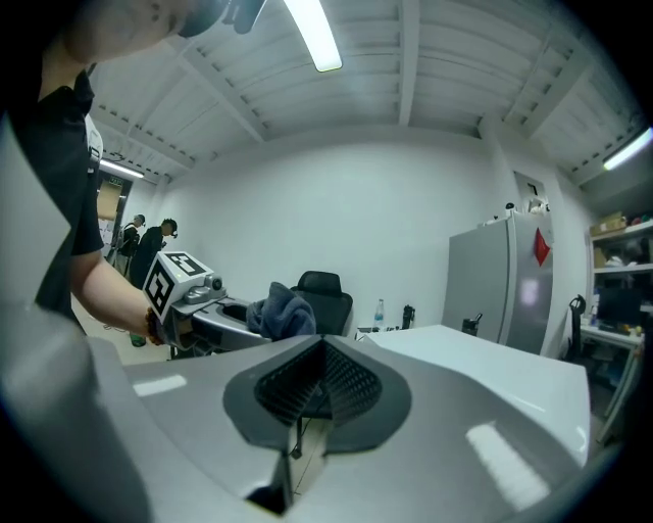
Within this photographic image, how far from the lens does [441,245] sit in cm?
105.7

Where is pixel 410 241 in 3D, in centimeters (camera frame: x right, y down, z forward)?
(67.9, -14.3, 112.8)

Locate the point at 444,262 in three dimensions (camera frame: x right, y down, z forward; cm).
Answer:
(94.2, 1.9, 104.1)

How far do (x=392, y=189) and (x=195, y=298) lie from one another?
1435 millimetres

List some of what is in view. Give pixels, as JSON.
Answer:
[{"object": "cloth", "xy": [282, 313]}]

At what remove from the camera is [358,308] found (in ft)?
3.912

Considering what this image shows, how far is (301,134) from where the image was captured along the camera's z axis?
1.518 metres

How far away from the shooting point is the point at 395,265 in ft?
3.765

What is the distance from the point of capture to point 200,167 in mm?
2052

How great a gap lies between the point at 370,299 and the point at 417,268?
1.468ft

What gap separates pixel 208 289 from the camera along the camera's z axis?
18.4 centimetres

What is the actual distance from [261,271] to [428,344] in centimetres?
145.7

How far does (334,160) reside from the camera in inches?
53.84

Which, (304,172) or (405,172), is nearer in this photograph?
(405,172)

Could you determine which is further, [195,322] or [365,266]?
[365,266]

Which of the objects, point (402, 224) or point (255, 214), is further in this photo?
point (255, 214)

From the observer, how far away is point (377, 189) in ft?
4.051

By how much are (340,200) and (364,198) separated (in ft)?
0.707
